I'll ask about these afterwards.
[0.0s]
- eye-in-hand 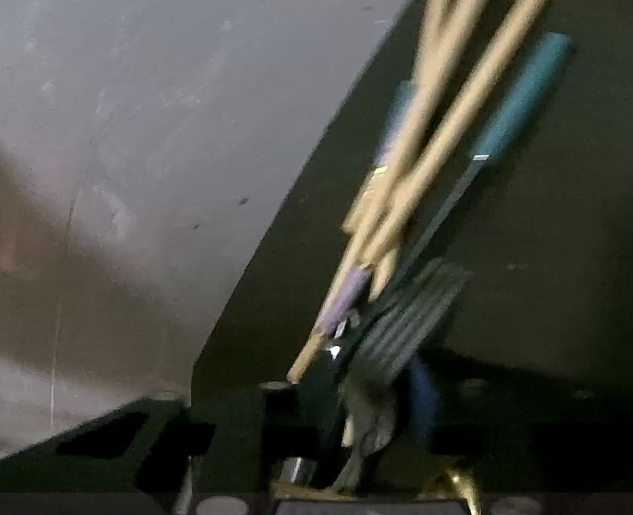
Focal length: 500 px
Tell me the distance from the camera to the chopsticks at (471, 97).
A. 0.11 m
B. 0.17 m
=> B
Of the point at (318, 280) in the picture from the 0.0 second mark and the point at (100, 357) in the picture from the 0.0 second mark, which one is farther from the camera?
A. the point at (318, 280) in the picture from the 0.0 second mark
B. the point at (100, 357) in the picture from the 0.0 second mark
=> B
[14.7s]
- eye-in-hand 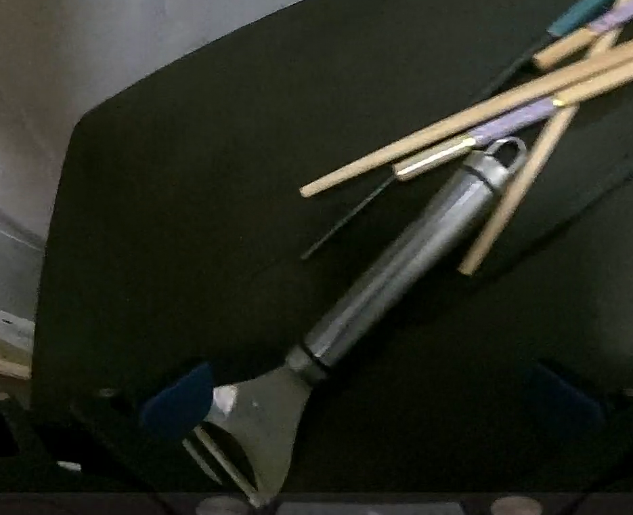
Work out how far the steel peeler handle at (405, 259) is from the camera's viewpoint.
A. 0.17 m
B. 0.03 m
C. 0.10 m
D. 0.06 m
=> A
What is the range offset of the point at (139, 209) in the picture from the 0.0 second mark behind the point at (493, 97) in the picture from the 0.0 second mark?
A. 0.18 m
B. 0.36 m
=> A
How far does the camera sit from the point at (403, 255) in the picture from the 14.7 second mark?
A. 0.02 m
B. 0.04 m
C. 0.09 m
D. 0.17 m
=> D
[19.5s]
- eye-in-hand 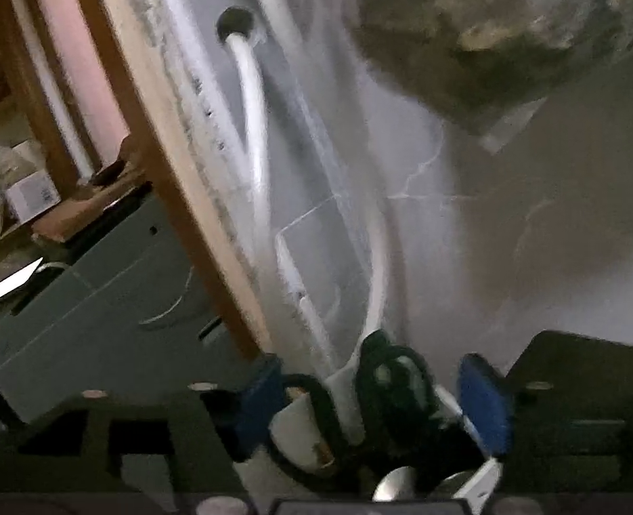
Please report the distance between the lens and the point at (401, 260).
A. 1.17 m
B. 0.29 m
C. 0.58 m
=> C
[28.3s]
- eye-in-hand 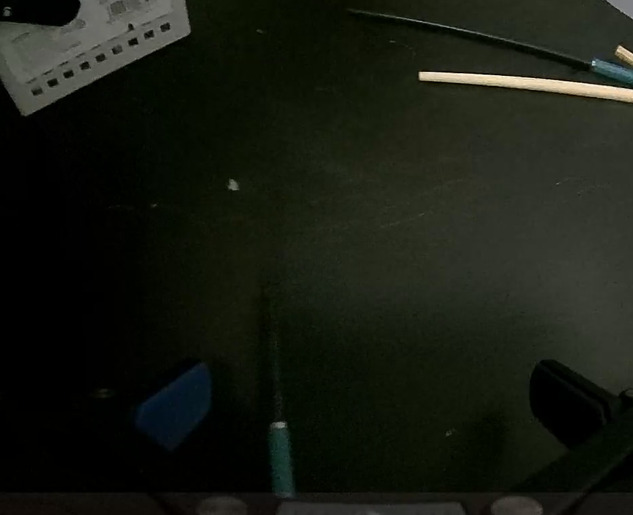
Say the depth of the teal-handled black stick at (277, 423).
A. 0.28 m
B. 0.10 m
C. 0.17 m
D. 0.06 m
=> C
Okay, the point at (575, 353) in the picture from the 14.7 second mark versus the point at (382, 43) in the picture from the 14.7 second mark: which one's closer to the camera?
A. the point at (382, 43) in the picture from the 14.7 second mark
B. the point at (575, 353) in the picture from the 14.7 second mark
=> B
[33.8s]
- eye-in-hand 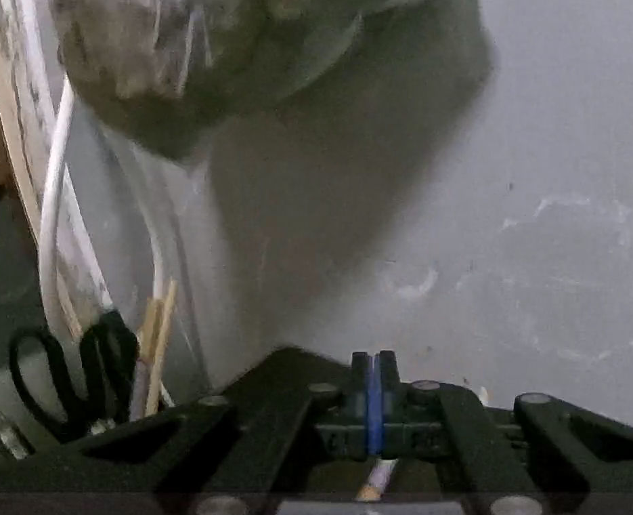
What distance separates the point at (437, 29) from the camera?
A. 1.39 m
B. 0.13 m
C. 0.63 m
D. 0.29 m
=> D
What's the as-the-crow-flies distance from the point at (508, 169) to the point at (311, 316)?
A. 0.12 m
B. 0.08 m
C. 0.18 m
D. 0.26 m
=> D
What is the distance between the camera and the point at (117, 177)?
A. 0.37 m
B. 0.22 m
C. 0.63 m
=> C
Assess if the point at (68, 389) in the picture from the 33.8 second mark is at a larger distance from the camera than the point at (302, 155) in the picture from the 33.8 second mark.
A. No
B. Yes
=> A
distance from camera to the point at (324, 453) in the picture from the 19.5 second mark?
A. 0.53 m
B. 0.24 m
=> B
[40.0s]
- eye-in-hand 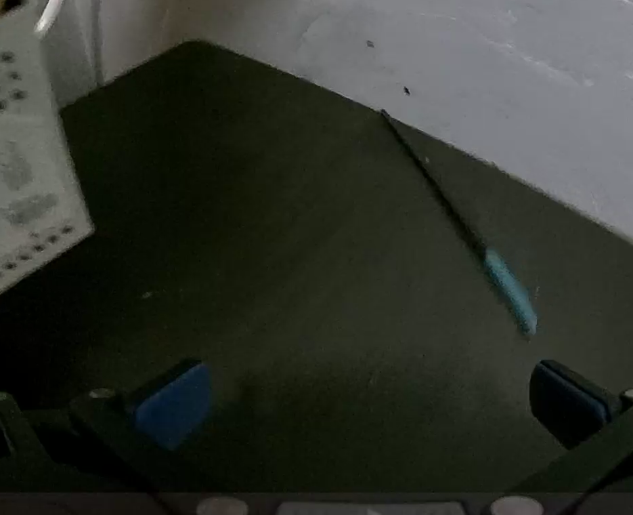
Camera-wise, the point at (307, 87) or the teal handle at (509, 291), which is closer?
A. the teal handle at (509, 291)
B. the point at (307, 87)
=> A
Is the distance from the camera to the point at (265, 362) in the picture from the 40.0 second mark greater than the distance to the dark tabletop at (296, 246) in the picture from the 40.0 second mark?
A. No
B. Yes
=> A
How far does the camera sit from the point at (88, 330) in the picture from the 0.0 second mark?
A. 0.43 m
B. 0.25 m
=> A
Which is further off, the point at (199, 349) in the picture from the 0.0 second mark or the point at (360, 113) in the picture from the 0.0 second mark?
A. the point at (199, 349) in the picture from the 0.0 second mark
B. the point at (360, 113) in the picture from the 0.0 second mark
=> A
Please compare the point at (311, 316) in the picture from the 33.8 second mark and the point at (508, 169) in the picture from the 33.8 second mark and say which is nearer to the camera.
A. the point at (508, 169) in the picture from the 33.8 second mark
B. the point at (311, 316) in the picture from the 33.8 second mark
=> A
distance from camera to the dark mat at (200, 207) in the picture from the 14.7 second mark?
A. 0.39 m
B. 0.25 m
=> B
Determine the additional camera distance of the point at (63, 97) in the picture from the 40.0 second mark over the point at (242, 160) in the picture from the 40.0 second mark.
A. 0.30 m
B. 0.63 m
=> A
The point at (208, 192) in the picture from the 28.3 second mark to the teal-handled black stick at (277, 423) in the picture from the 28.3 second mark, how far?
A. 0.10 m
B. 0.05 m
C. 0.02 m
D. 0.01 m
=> A
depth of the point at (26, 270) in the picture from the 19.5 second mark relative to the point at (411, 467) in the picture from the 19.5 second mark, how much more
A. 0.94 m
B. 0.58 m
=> B
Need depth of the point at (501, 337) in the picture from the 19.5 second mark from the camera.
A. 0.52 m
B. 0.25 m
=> A
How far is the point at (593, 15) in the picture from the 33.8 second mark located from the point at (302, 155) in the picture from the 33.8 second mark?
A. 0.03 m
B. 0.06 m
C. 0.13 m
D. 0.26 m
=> D
